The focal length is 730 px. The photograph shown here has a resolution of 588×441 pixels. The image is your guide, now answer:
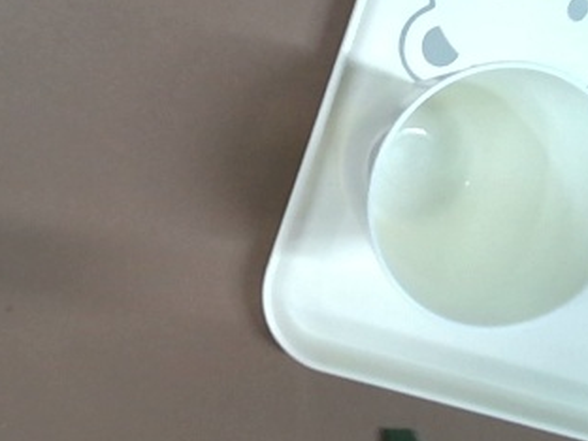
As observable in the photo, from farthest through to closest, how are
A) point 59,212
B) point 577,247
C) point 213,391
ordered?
1. point 213,391
2. point 59,212
3. point 577,247

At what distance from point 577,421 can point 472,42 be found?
16.6cm

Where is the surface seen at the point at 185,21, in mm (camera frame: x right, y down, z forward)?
(-40, -73, 265)

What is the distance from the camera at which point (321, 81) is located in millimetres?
278

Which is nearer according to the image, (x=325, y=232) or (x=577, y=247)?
(x=577, y=247)

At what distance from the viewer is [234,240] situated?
0.29 metres

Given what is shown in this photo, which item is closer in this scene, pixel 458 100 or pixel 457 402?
pixel 458 100

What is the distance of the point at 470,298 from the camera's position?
0.850 ft

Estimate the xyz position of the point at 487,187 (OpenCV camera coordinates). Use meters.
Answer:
(0.074, -0.013, 0.290)

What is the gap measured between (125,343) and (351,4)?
0.518ft

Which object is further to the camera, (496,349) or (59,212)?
(496,349)

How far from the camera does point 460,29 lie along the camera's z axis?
0.910 feet

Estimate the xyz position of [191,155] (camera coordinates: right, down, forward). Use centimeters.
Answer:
(-3.9, -2.5, 27.6)

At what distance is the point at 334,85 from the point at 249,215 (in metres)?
0.06

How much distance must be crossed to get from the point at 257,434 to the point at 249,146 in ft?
0.39

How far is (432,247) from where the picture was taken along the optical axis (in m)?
0.29

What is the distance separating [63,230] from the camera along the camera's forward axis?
0.27m

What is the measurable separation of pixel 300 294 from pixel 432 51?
105mm

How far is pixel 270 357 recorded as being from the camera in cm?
29.9

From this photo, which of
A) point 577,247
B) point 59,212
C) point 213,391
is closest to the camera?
point 577,247

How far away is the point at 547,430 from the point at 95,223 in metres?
0.21

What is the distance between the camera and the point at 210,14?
0.27m

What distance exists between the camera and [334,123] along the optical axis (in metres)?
0.28
